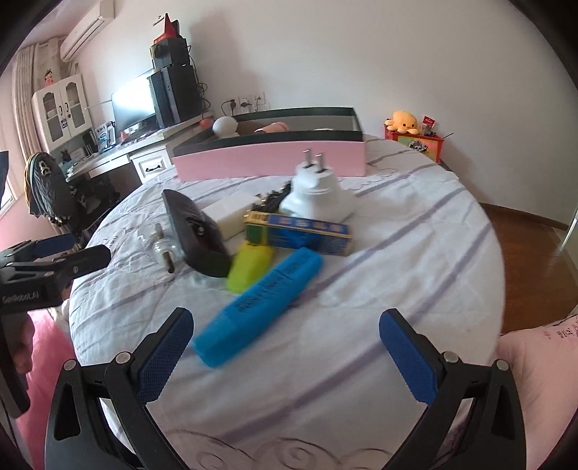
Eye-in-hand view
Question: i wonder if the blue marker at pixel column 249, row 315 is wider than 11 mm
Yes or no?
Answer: yes

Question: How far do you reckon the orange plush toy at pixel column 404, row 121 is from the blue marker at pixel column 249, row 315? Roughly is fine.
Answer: 124 cm

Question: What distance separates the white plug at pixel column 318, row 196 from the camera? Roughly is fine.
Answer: 16 cm

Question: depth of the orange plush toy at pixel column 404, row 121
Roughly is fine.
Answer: 91 cm

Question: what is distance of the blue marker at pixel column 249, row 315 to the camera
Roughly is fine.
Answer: 12 cm

